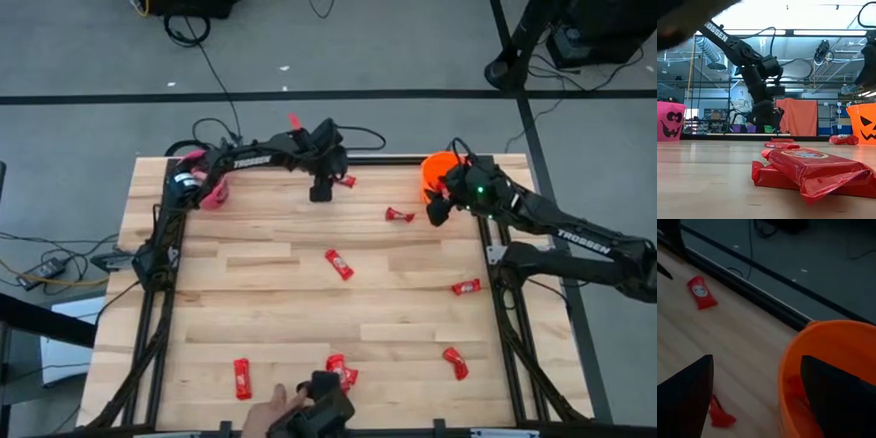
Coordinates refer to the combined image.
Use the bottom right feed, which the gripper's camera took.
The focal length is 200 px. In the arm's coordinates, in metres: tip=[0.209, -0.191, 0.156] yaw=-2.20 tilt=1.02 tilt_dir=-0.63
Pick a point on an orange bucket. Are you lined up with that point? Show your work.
Orange bucket: pixel (861, 353)
Spot straight below the gripper: (750, 429)
Error right in the picture ≈ 0.120 m
Error up in the picture ≈ 0.060 m
Picture right, in the arm's axes = (cos(yaw), sin(yaw)) = (cos(-2.20), sin(-2.20)) = (-0.589, -0.808)
Picture up, in the arm's axes = (-sin(yaw), cos(yaw)) = (0.808, -0.589)
Move = error right · picture right + error up · picture up = 0.120 · (-0.589, -0.808) + 0.060 · (0.808, -0.589) = (-0.022, -0.132) m
Target = tip + move = (0.209, -0.191) + (-0.022, -0.132) = (0.187, -0.323) m
Length of the move = √((-0.022)² + (-0.132)²) = 0.134 m
Lined up (within 0.02 m)? 0.134 ≥ 0.02, so no
